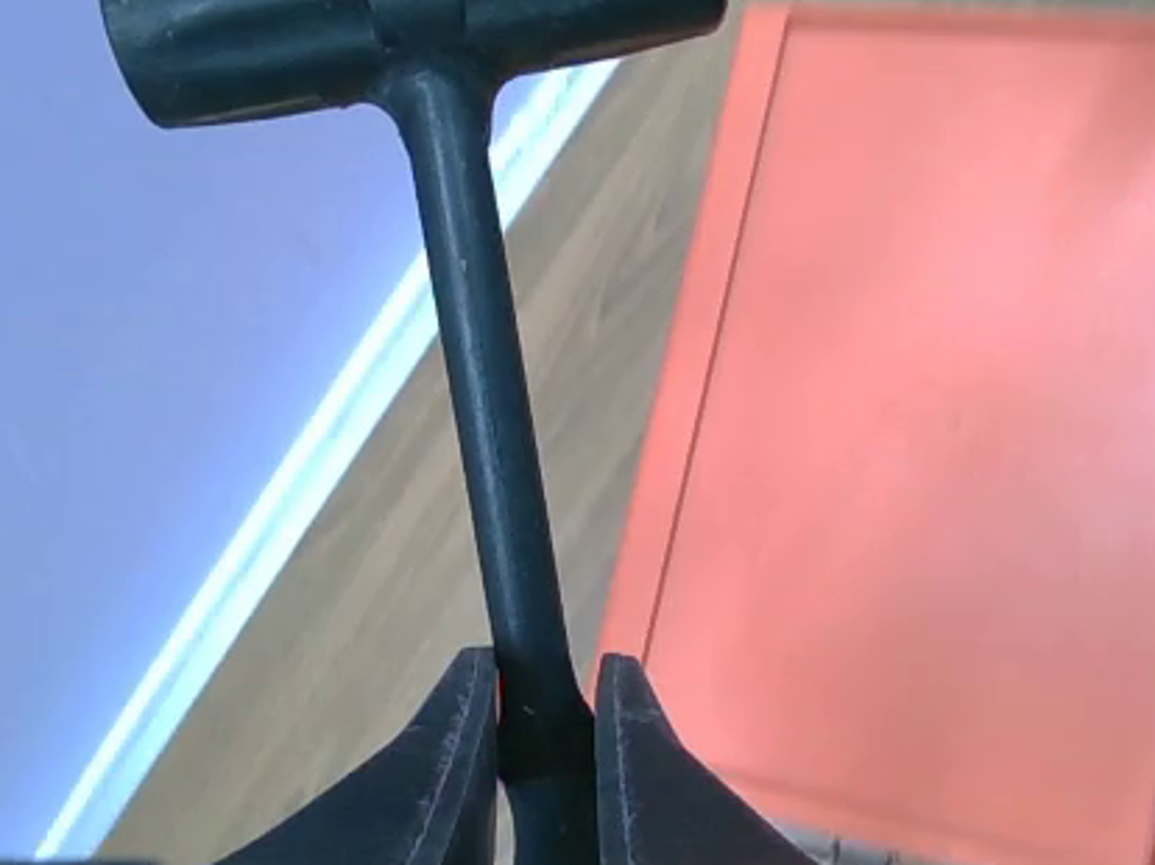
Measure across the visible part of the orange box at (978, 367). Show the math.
True span ≈ 23.0 cm
Edge pixels: (898, 850), (1038, 14)
Apparent span = sqrt((1038 - 898)^2 + (850 - 14)^2) = 848 px
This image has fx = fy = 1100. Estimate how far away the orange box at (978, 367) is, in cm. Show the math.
Depth = focal length * true span / apparent span = 1100 * 23.0 / 848 = 29.8 cm
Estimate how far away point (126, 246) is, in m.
0.37
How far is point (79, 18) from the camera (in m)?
0.31
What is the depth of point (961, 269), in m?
0.29
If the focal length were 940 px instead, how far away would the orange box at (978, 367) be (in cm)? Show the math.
Depth = focal length * true span / apparent span = 940 * 23.0 / 848 = 25.5 cm
